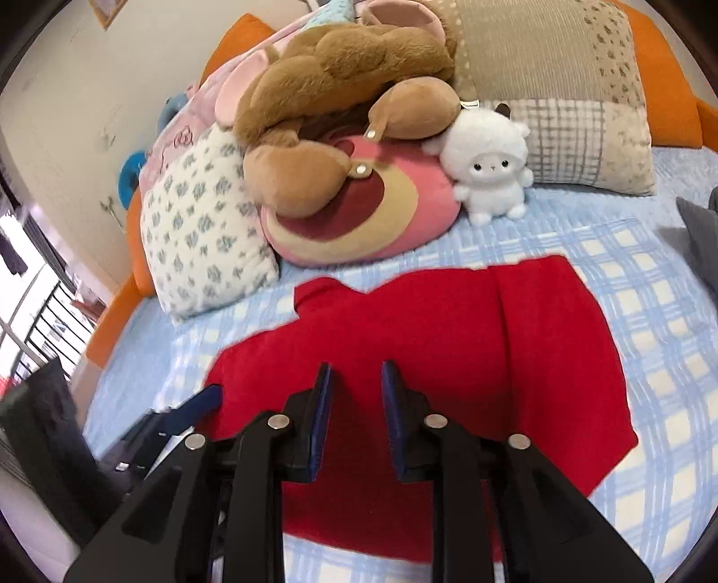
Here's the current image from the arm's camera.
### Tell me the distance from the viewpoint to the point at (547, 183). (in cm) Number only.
36.1

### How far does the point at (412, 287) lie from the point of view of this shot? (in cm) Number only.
15.0

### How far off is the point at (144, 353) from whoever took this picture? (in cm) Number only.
62.7

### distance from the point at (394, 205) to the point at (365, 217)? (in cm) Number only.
4.1

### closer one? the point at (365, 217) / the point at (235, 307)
point at (365, 217)

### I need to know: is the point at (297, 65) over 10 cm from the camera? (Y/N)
Y

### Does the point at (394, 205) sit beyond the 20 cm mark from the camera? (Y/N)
Y

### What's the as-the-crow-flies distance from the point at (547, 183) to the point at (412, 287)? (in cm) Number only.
40.6

